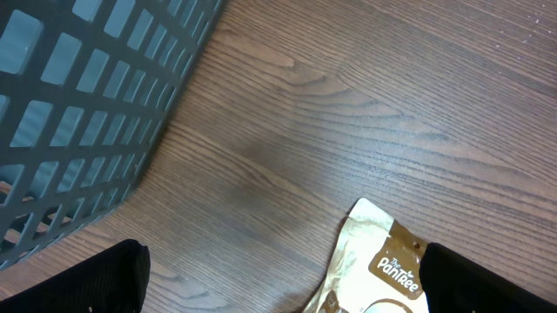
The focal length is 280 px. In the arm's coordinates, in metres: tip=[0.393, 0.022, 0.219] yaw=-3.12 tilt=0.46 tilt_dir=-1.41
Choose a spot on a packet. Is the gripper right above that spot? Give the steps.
Packet: pixel (372, 285)
Where the gripper would land: (292, 187)
Error right in the picture ≈ 0.085 m
Error up in the picture ≈ -0.099 m
Picture right, in the arm's axes = (cos(yaw), sin(yaw)) = (cos(-3.12), sin(-3.12)) = (-1.000, -0.022)
Picture up, in the arm's axes = (-sin(yaw), cos(yaw)) = (0.022, -1.000)
Move = error right * picture right + error up * picture up = 0.085 * (-1.000, -0.022) + (-0.099) * (0.022, -1.000) = (-0.087, 0.097) m
Target = tip + move = (0.393, 0.022) + (-0.087, 0.097) = (0.306, 0.119) m
Distance to move = sqrt((-0.087)^2 + 0.097^2) = 0.130 m
Lined up (within 0.02 m)? 0.130 >= 0.02, so no
